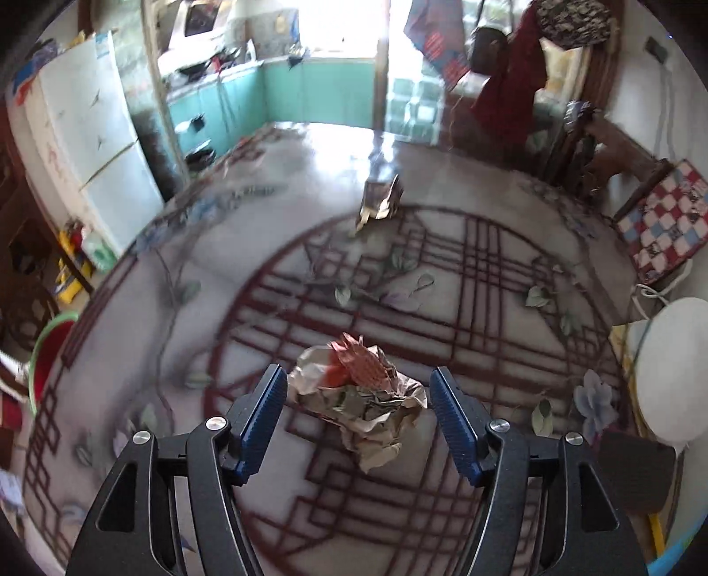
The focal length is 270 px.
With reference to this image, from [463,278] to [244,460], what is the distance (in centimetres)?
25.2

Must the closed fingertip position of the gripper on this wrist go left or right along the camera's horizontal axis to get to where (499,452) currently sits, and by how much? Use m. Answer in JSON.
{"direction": "right", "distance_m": 0.040}

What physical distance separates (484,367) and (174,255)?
0.35 meters

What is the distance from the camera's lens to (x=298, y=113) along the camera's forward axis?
215.2 cm

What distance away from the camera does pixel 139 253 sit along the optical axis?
27.9cm

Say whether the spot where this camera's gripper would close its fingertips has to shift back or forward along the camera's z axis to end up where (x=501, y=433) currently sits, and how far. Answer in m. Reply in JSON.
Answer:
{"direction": "back", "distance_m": 0.062}

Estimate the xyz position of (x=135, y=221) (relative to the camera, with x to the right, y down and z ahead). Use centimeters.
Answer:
(-139.2, -49.4, 126.1)

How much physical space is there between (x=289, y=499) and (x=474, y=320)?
21.2 centimetres

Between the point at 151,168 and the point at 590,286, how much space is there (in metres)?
2.23

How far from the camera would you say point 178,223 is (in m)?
0.31

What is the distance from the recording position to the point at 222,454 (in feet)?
0.21

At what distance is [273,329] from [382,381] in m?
0.11

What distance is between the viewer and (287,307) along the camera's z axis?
0.24m

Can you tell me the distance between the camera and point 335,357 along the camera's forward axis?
0.469ft

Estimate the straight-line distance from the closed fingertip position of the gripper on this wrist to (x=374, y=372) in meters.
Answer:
0.02

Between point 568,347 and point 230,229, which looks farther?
point 230,229

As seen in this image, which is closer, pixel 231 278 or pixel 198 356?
pixel 198 356

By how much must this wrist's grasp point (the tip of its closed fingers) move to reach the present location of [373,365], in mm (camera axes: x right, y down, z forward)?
(9, 0, 17)

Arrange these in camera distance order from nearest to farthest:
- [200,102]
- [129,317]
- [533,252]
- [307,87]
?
[129,317] → [533,252] → [200,102] → [307,87]

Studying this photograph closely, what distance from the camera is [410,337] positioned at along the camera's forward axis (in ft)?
0.73

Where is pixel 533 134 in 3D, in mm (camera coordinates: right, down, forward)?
(652, -600, 704)

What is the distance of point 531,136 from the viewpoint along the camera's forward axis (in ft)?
2.33

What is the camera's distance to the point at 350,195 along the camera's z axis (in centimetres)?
33.4

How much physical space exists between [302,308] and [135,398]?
0.605 feet

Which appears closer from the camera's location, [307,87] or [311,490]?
[311,490]

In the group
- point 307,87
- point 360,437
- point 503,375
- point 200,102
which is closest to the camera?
point 360,437

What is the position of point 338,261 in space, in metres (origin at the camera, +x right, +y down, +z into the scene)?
(-0.017, -0.037, 0.268)
